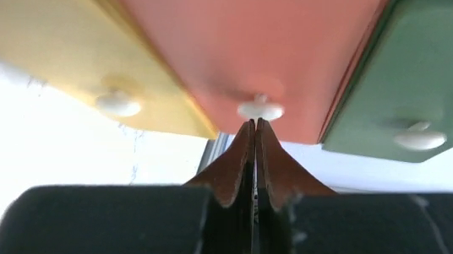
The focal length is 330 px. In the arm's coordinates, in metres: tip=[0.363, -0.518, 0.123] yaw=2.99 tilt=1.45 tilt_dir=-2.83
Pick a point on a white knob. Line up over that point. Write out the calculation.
White knob: pixel (116, 103)
Where the gripper would land: (255, 127)
Gap right in the image ~ 0.000 m
Gap up in the image ~ 0.008 m
Image right, in the arm's axes = (cos(yaw), sin(yaw)) = (cos(2.99), sin(2.99)) = (-0.989, 0.151)
Image up, in the arm's axes = (-sin(yaw), cos(yaw)) = (-0.151, -0.989)
Move = gap right * image right + gap up * image up = 0.000 * (-0.989, 0.151) + 0.008 * (-0.151, -0.989) = (-0.001, -0.008) m
Target = tip + move = (0.363, -0.518) + (-0.001, -0.008) = (0.362, -0.526) m
Distance to move = sqrt((-0.001)**2 + (-0.008)**2) = 0.008 m
Lined up before moving (within 0.02 m)? 0.008 < 0.02, so yes
